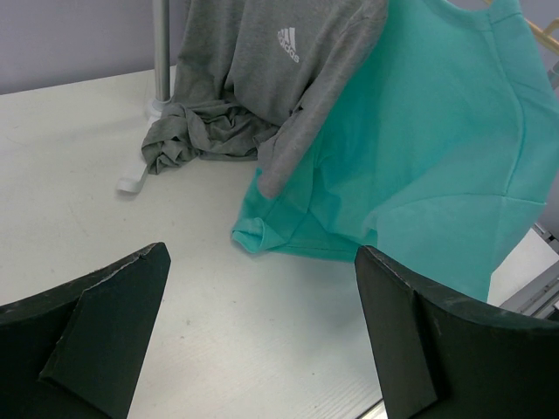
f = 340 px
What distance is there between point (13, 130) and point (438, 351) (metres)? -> roughly 0.676 m
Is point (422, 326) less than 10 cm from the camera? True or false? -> true
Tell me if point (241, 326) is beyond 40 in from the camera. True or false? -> false
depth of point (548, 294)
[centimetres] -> roughly 58.7 cm
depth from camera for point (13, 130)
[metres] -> roughly 0.547 m
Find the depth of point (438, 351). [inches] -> roughly 2.9 in
